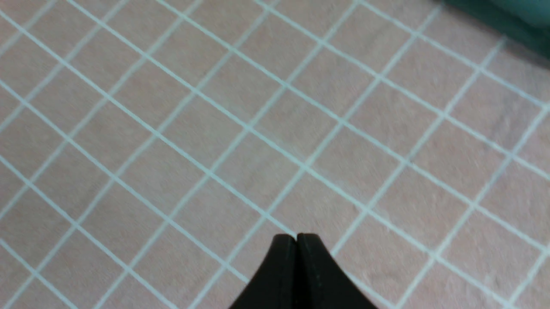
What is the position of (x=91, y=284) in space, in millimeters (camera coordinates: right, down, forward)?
(-122, 79, 249)

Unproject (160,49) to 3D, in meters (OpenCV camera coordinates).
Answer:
(-0.085, -0.078, 0.272)

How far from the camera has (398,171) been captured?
23.9 centimetres

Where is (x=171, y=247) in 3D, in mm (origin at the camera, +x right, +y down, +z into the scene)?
(-71, 55, 247)

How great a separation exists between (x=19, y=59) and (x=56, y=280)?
0.526 feet

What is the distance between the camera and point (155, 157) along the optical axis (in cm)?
25.9

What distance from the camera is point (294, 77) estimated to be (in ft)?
0.844

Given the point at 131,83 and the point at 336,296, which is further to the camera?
the point at 131,83

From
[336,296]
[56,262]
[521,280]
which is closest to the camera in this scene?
[336,296]

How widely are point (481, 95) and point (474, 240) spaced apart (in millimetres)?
89

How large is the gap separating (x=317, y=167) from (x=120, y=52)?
16.1 cm

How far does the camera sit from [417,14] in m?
0.255

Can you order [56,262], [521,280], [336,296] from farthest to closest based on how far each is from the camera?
[56,262] > [521,280] > [336,296]

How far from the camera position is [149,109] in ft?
0.870

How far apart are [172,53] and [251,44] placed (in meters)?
0.055

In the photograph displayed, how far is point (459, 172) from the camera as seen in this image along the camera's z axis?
0.235 meters

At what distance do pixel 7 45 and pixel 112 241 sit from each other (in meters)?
0.169

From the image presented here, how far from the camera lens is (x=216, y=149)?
0.255 m

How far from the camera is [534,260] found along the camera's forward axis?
224 mm

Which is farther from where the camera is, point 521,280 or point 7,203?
point 7,203

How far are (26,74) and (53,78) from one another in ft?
0.071

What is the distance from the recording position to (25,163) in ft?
0.879

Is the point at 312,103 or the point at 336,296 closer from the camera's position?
the point at 336,296
